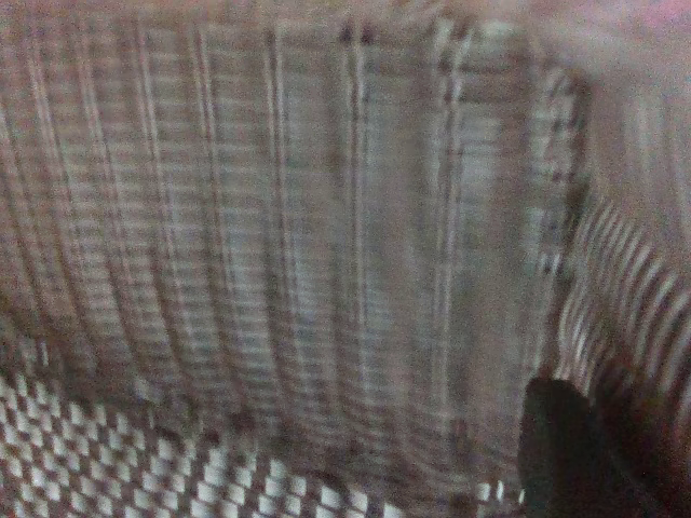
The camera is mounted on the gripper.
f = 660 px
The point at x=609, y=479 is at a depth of 9.0cm.
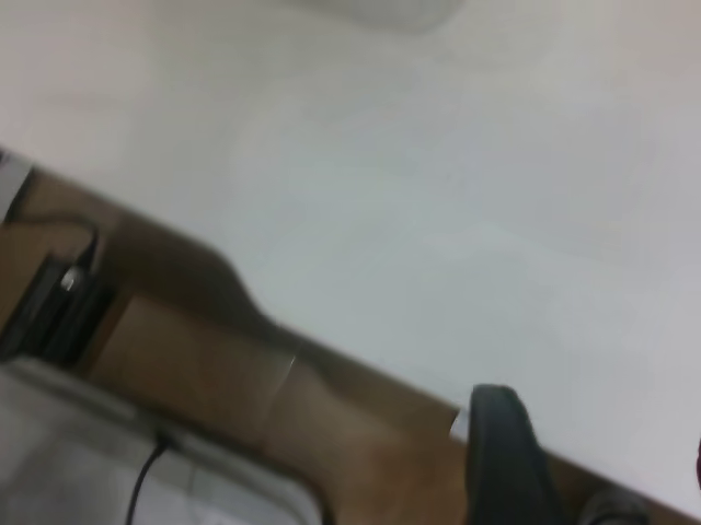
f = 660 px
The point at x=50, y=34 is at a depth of 43.4cm.
